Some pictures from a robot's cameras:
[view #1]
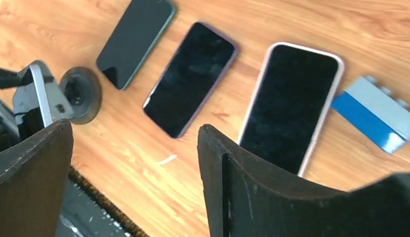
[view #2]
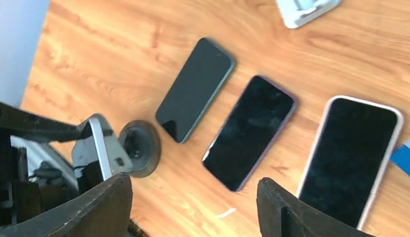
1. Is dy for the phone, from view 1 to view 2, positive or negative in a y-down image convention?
Positive
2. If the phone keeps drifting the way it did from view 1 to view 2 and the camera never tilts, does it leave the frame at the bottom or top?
Bottom
